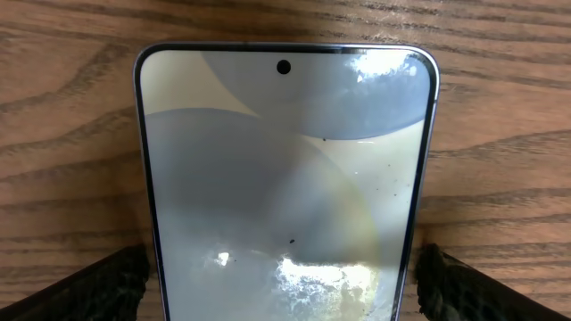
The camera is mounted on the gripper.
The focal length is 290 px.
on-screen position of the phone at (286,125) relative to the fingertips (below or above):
above
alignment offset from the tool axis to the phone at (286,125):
right 0.1cm, up 4.8cm
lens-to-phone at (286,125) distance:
7.4cm
